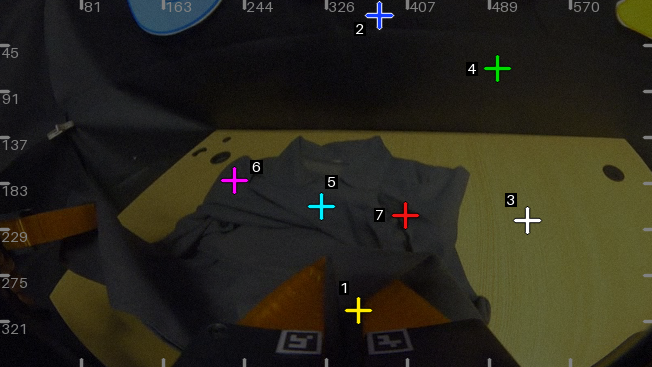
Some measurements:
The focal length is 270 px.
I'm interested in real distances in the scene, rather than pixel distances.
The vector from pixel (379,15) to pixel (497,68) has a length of 22.0 cm.
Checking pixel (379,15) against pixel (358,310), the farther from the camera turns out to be pixel (379,15).
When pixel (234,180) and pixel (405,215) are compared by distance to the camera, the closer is pixel (405,215).
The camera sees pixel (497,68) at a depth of 32.5 cm.
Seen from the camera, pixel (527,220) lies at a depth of 28.9 cm.
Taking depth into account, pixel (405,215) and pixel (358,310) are 18.7 cm apart.
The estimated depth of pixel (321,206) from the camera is 36.2 cm.
